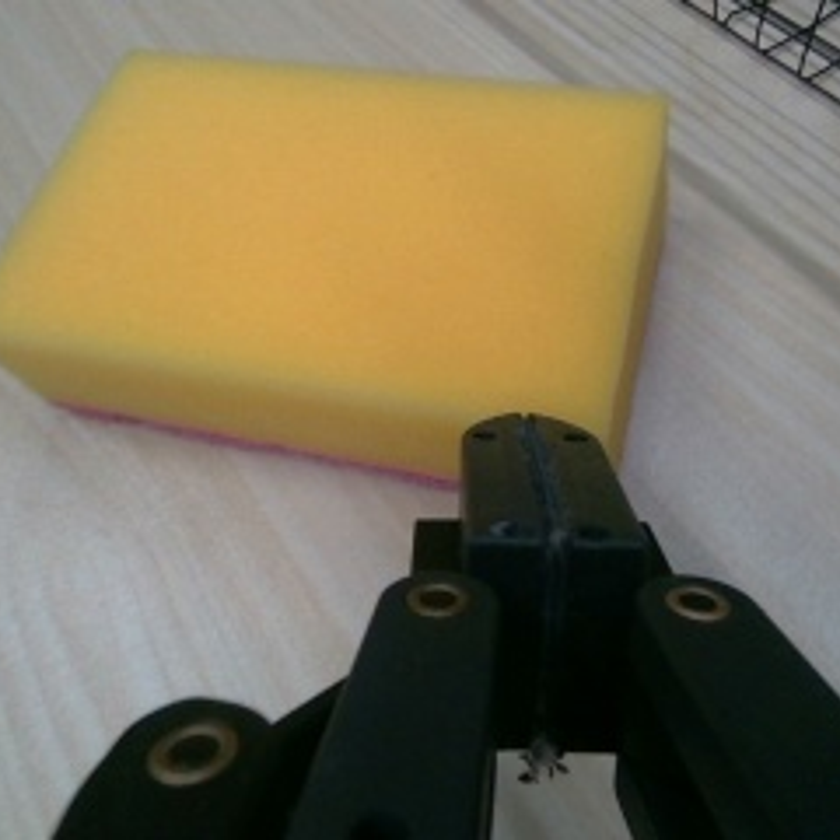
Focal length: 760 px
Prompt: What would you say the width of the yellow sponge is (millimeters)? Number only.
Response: 70

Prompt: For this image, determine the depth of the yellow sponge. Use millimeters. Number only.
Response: 123

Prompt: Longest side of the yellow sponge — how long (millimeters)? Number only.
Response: 108

